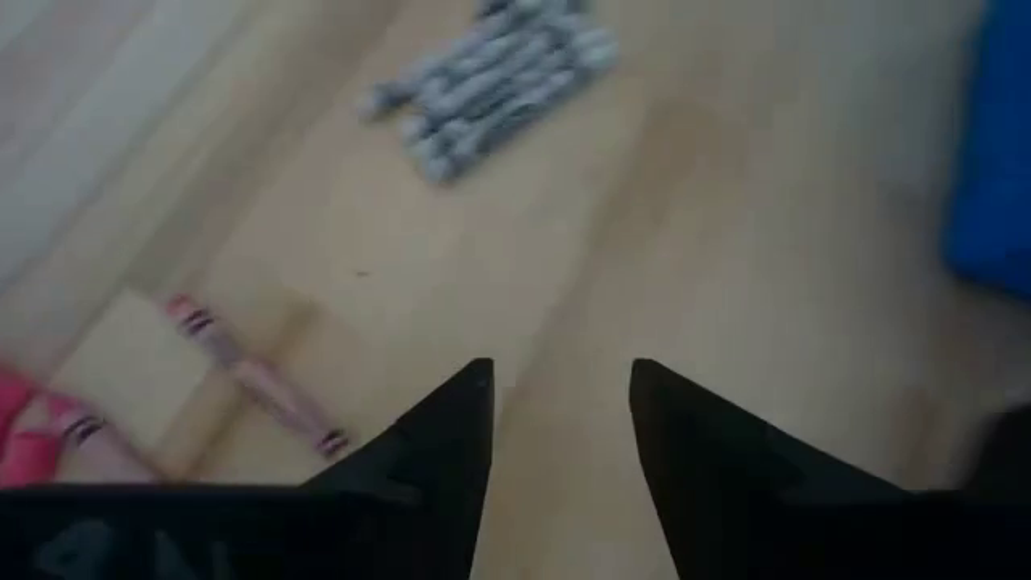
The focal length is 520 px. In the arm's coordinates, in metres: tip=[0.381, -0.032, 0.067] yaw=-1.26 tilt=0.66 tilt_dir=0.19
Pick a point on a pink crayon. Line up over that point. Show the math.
Pink crayon: at (274, 393)
Spot straight below the gripper: (531, 413)
Offset right in the picture ~ -0.085 m
Offset up in the picture ~ 0.005 m
Picture right, in the arm's axes = (cos(yaw), sin(yaw)) = (cos(-1.26), sin(-1.26)) = (0.306, -0.952)
Picture up, in the arm's axes = (-sin(yaw), cos(yaw)) = (0.952, 0.306)
Move = offset right * picture right + offset up * picture up = -0.085 * (0.306, -0.952) + 0.005 * (0.952, 0.306) = (-0.021, 0.082) m
Target = tip + move = (0.381, -0.032) + (-0.021, 0.082) = (0.360, 0.050) m
Distance to move = sqrt((-0.021)**2 + 0.082**2) = 0.085 m
Lined up before moving (within 0.02 m)? 0.085 >= 0.02, so no
